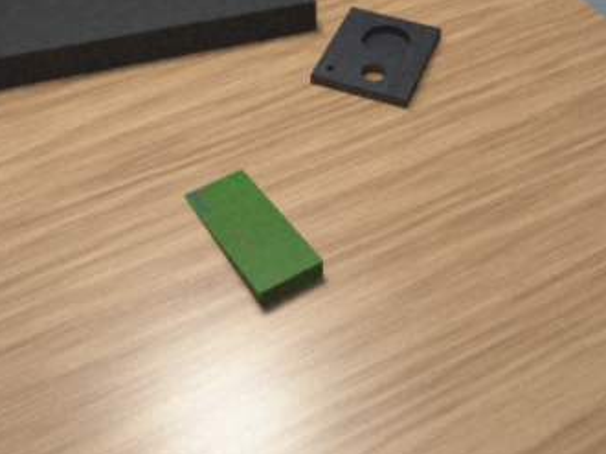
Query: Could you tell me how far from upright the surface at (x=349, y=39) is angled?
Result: 90 degrees
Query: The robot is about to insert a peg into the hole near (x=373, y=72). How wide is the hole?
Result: 1.7 cm
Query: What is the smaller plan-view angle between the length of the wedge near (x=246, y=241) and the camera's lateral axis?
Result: 59 degrees
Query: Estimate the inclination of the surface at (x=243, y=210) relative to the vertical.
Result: 82 degrees
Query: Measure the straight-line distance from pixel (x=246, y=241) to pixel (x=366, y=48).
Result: 19.5 cm
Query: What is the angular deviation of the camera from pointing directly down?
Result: 38 degrees
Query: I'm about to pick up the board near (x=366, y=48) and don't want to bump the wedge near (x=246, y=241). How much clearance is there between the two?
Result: 9.0 cm
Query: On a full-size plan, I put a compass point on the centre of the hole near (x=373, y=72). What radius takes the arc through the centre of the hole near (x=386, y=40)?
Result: 3.5 cm
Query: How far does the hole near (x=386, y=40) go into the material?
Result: 0.8 cm
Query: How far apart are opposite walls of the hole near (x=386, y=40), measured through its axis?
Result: 3.5 cm
